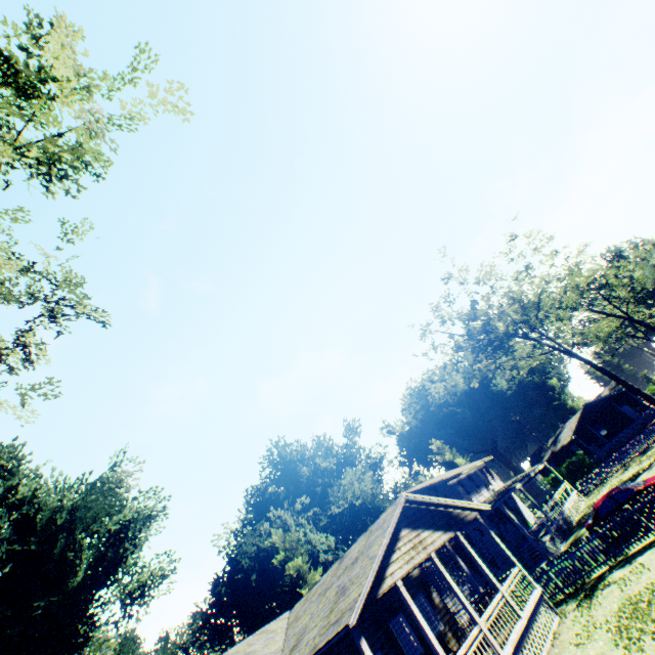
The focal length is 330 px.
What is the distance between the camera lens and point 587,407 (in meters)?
51.4

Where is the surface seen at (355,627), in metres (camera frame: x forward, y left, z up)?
(9.41, -0.81, -8.63)

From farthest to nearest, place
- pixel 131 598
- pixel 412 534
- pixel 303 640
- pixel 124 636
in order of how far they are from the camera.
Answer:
pixel 124 636 > pixel 131 598 > pixel 412 534 > pixel 303 640

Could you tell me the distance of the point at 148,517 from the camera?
34.6 meters

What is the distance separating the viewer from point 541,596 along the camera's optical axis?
14.4m

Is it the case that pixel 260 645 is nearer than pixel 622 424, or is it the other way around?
pixel 260 645

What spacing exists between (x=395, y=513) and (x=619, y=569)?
9766 mm

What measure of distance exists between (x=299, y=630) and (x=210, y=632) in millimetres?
39359

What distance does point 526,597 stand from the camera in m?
13.9

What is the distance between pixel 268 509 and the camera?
48156mm

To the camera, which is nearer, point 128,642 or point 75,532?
point 75,532

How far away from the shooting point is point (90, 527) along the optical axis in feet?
105

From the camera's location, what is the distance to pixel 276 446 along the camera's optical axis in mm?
55031

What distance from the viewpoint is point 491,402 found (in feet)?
244

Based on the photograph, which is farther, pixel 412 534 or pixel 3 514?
pixel 3 514

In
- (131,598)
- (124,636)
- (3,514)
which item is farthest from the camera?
(124,636)

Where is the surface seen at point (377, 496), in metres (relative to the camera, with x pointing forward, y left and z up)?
(42.19, -6.39, -21.82)

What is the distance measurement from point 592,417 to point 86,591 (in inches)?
2643

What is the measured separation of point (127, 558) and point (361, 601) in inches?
1349

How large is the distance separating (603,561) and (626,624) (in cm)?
615

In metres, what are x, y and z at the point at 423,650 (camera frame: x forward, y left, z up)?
(14.86, -4.34, -14.65)

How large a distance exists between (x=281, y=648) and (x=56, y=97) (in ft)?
67.8

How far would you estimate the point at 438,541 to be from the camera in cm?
1380
